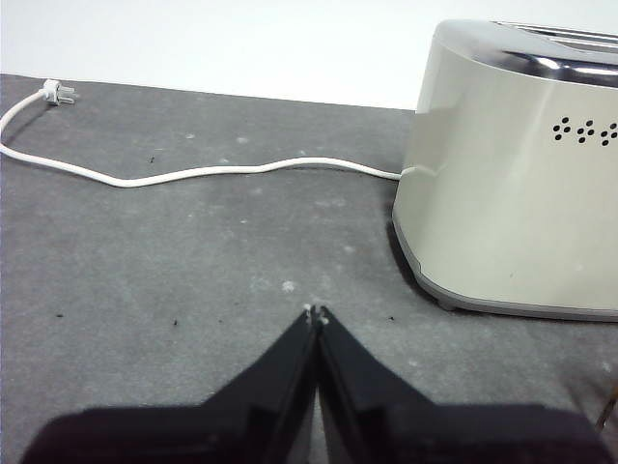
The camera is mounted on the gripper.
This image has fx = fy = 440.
* **the toaster sideways correction:** right by 11.4 cm
* **the toaster forward offset from fingertips along the approach axis:** 13.8 cm
